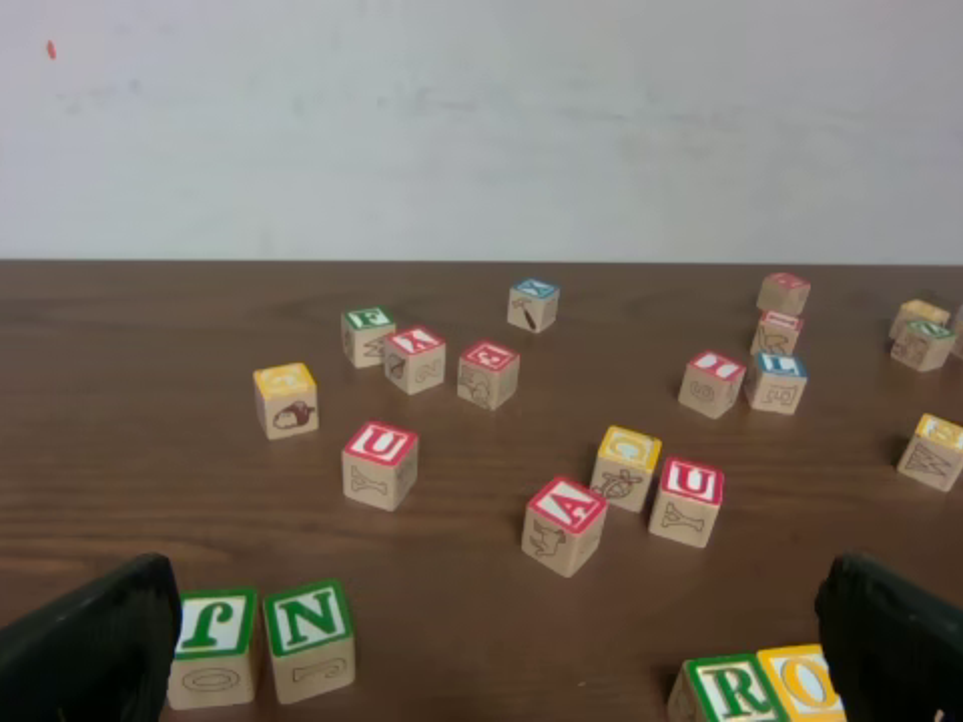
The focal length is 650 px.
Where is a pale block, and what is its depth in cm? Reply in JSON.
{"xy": [380, 452], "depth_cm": 32.9}
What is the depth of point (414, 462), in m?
0.35
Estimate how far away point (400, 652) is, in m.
0.27
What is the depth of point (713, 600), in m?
0.31
